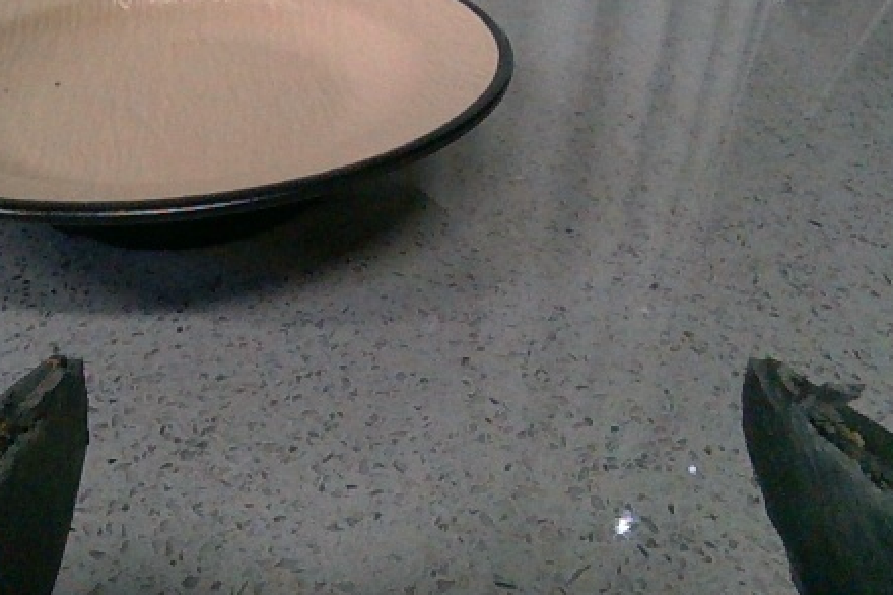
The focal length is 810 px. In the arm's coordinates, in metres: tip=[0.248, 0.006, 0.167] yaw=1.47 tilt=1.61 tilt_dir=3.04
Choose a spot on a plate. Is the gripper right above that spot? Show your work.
Plate: pixel (171, 84)
Where the gripper would land: below the image
Gap right in the image ~ -0.070 m
Gap up in the image ~ 0.217 m
Image right, in the arm's axes = (cos(yaw), sin(yaw)) = (cos(1.47), sin(1.47)) = (0.101, 0.995)
Image up, in the arm's axes = (-sin(yaw), cos(yaw)) = (-0.995, 0.101)
Move = gap right * image right + gap up * image up = -0.070 * (0.101, 0.995) + 0.217 * (-0.995, 0.101) = (-0.223, -0.048) m
Goal = tip + move = (0.248, 0.006) + (-0.223, -0.048) = (0.025, -0.042) m
Length of the move = sqrt((-0.223)**2 + (-0.048)**2) = 0.228 m
Lined up (within 0.02 m)? 0.228 >= 0.02, so no
